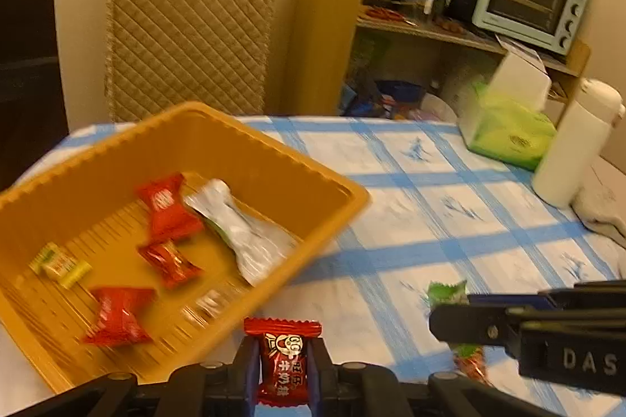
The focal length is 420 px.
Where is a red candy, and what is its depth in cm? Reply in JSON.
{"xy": [282, 362], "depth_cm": 14.5}
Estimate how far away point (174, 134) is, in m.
0.396
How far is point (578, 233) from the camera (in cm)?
47.0
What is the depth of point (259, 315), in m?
0.318
